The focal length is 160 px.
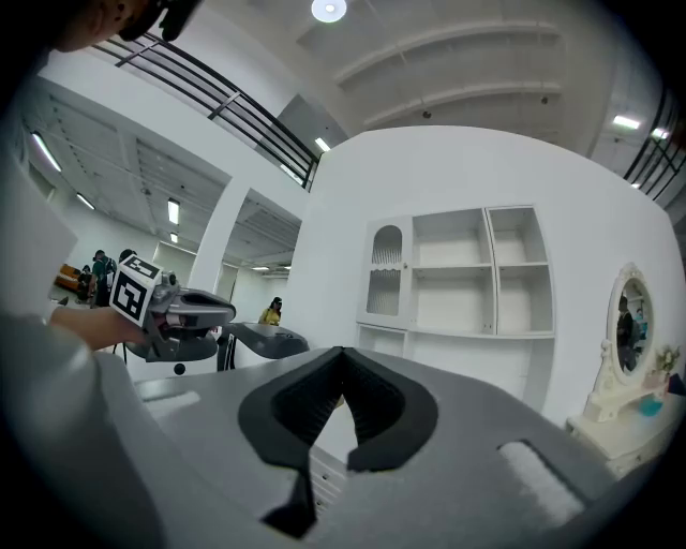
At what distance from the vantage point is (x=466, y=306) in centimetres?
77.6

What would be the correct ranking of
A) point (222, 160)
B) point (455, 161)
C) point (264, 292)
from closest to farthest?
1. point (455, 161)
2. point (222, 160)
3. point (264, 292)

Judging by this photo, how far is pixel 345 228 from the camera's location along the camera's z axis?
1.464m

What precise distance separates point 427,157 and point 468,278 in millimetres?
1092

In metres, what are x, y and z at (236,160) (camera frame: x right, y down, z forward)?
(-1.075, -1.111, 1.256)

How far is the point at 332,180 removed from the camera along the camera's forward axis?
1838 millimetres

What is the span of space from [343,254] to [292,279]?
723 millimetres

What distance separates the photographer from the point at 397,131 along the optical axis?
145.7 cm

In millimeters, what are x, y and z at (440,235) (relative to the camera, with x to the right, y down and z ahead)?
(632, -237, 964)

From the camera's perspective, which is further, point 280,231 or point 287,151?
point 280,231

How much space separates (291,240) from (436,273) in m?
2.693

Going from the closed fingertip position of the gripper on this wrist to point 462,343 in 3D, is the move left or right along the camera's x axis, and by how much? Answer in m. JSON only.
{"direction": "right", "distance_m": 0.660}

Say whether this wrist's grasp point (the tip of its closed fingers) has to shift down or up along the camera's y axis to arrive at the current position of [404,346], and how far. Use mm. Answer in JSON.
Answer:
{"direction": "down", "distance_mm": 316}

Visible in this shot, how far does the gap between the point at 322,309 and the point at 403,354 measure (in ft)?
2.666

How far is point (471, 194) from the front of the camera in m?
0.878

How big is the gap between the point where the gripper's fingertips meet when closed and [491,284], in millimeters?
827

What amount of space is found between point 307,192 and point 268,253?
2.516 m

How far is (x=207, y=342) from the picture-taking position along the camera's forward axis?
624 mm

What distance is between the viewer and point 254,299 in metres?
5.911

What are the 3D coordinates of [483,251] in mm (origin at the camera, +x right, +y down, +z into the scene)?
(744, -106, 702)

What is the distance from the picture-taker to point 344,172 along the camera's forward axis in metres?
1.748

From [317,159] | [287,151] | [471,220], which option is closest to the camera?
[471,220]

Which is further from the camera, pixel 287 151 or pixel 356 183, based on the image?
pixel 287 151

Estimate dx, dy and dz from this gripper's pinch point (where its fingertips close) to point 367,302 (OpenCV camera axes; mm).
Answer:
(135, 122, 777)

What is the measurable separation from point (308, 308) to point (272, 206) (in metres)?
1.245

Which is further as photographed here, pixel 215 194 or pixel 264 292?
pixel 264 292

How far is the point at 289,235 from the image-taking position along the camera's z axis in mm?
2746
